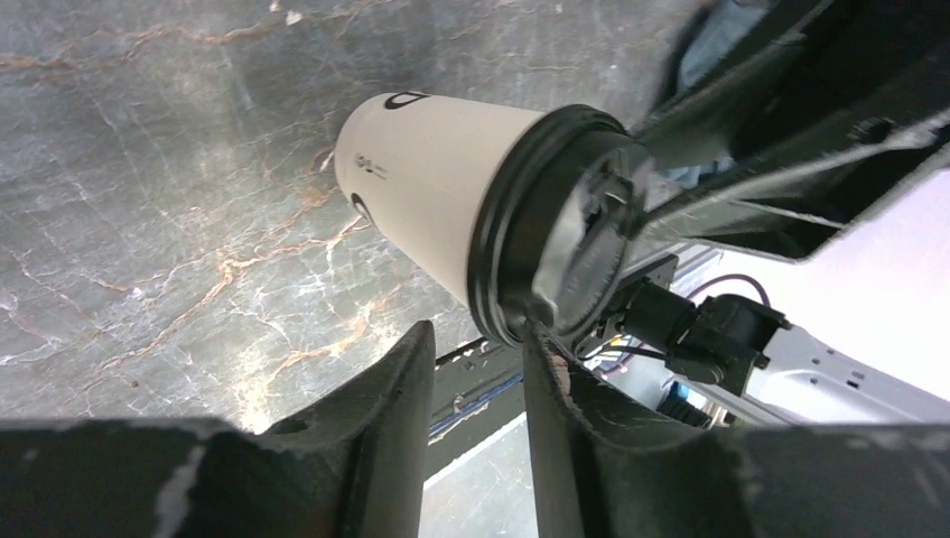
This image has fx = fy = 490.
Q1. how far to the grey cloth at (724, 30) from the fingertips
A1. 376 mm

